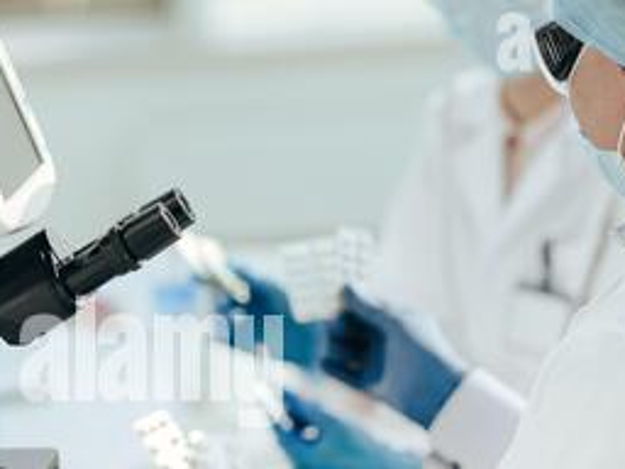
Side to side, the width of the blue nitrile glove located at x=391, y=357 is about 0.10 m.
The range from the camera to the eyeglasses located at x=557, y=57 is 1.59 m.
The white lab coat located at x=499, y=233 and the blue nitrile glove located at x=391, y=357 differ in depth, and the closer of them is the blue nitrile glove.
